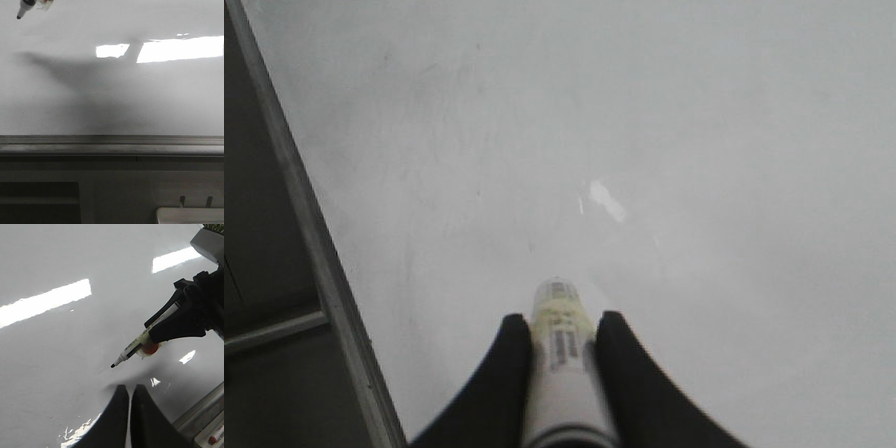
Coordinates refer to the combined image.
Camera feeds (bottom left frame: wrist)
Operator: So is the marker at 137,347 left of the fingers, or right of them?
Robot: Right
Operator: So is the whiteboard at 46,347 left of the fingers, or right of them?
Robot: Left
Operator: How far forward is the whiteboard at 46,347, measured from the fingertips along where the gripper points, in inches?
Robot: 9.2 in
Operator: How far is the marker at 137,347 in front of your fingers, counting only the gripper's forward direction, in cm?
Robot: 20.3 cm
